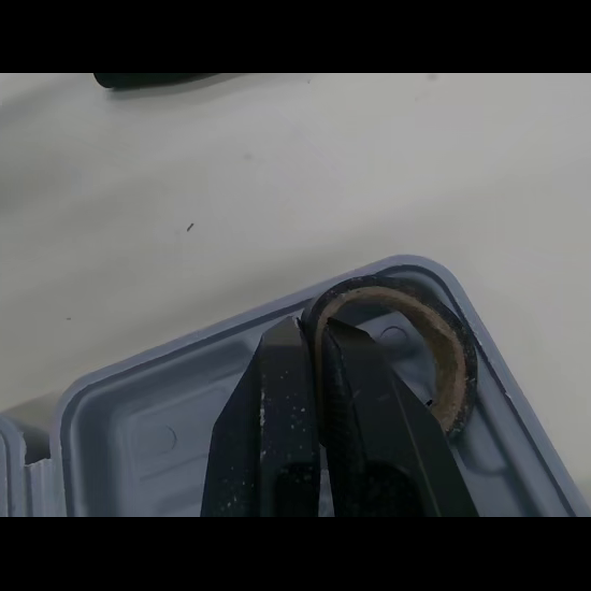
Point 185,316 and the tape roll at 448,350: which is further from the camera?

point 185,316

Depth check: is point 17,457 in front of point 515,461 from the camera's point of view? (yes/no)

no

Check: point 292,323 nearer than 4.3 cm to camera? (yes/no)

no

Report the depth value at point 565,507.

about 10.0 cm

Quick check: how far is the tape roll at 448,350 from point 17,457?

about 13.0 cm

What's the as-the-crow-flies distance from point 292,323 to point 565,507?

about 7.7 cm

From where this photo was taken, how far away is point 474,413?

about 11.0 cm

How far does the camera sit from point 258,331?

about 12.6 cm

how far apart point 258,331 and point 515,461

about 7.5 cm

